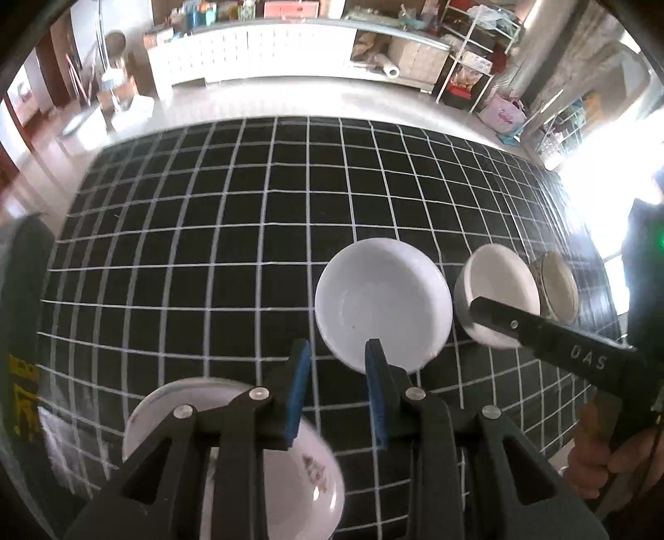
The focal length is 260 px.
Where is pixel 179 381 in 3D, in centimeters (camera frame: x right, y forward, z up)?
(-11.9, 15.6, -7.8)

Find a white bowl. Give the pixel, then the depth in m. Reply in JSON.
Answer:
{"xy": [382, 303], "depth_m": 0.235}

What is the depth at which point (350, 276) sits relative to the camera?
8.56 inches

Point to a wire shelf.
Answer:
(466,46)

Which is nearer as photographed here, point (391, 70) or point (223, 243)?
point (223, 243)

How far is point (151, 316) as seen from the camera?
211 millimetres

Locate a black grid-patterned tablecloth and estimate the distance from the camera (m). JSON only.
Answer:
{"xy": [207, 232], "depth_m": 0.254}

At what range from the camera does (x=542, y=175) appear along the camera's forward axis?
439 millimetres

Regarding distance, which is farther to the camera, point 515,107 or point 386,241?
point 515,107

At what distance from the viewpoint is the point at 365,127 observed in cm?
36.1

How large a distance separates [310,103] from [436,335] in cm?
126.7

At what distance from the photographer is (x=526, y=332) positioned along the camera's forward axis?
0.339ft

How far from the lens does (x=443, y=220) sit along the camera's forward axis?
0.312 metres

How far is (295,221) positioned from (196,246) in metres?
0.114

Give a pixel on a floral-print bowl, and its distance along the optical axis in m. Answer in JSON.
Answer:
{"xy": [299, 477], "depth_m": 0.168}

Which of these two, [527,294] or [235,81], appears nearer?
[527,294]

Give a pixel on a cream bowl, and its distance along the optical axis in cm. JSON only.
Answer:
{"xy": [502, 286], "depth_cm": 25.1}

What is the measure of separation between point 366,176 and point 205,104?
48.85 inches

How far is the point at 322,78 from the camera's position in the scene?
1161 mm

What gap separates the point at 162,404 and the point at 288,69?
1.572 m

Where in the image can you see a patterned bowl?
[557,286]

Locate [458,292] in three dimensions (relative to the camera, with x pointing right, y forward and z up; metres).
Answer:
(0.123, 0.234, -0.014)

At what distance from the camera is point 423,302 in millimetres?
225
